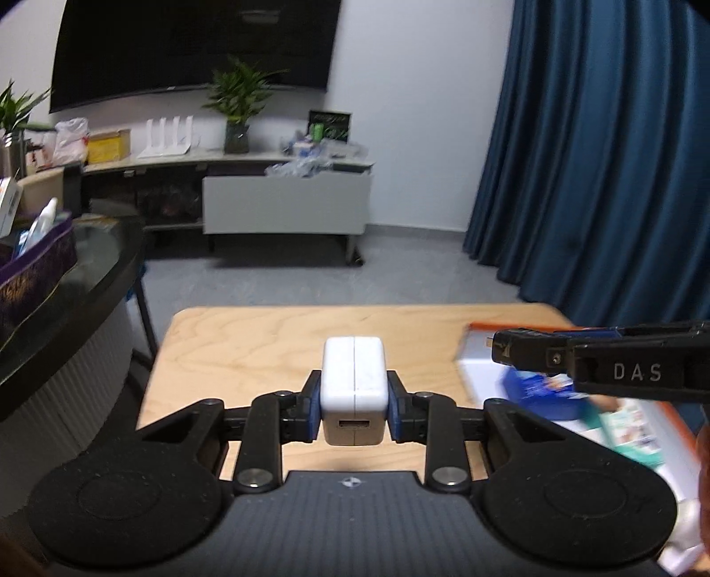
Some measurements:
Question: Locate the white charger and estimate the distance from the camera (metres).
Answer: (354, 391), 0.115 metres

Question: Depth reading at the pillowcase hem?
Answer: I don't see any pillowcase hem in this image.

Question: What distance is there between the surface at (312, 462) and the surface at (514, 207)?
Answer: 1.678 metres

